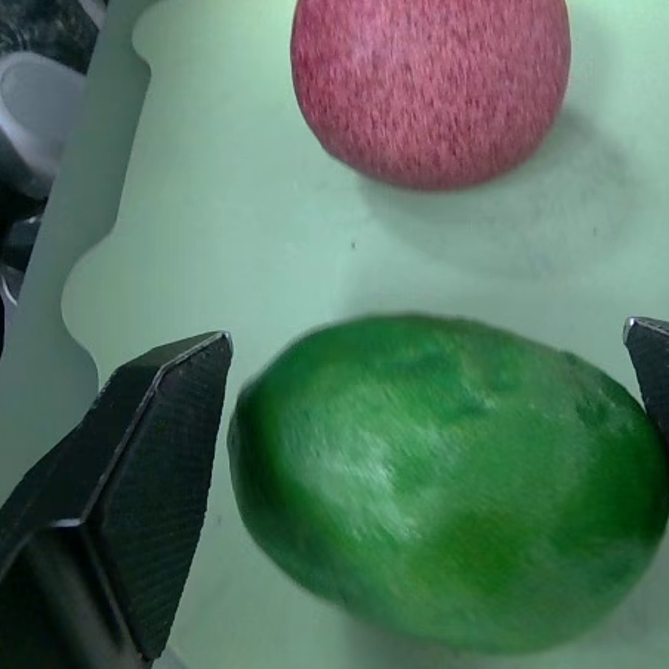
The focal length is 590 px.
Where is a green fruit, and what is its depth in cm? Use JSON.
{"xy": [447, 475], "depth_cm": 7.1}
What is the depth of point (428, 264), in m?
0.15
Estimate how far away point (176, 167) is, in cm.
17.8
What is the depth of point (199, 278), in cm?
16.1
